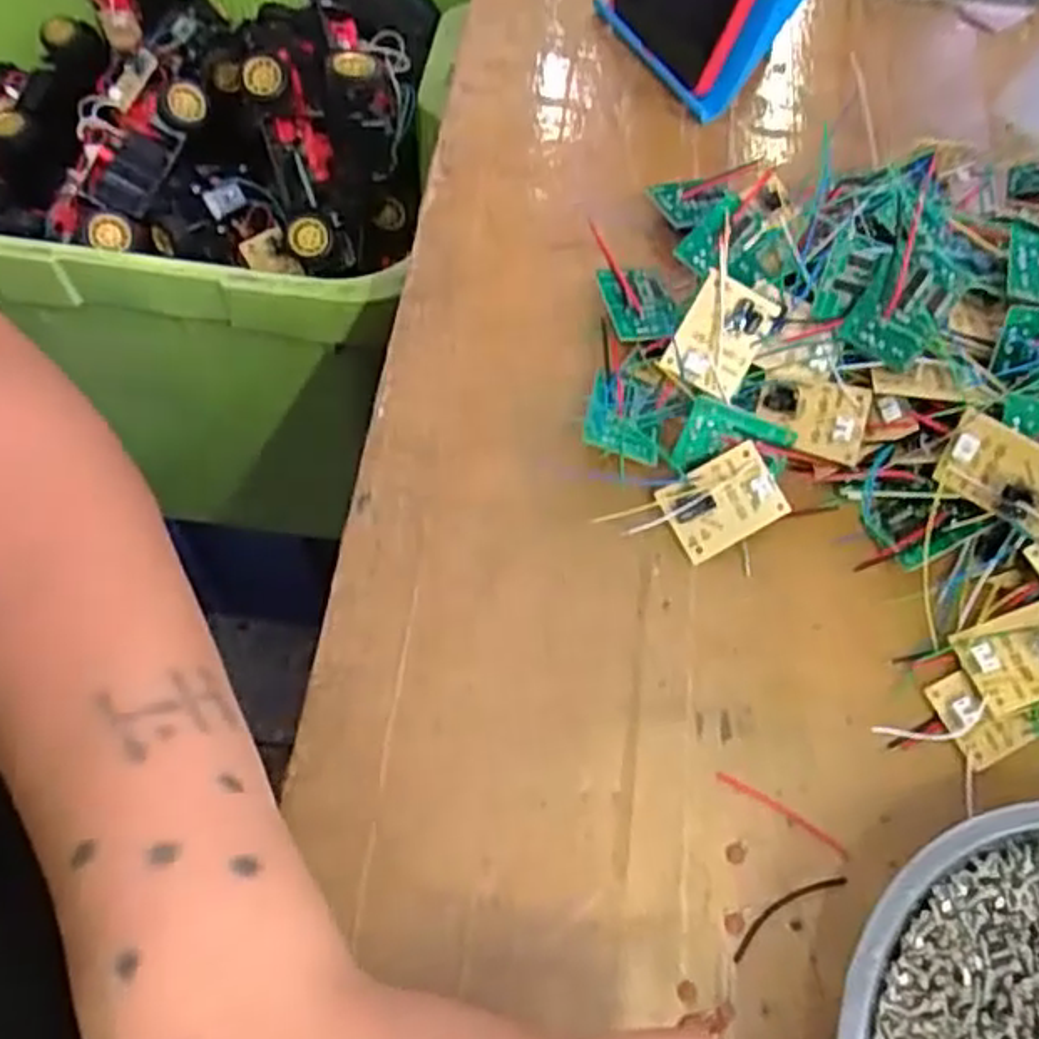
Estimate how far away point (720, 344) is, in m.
0.360
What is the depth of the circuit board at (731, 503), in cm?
35.0
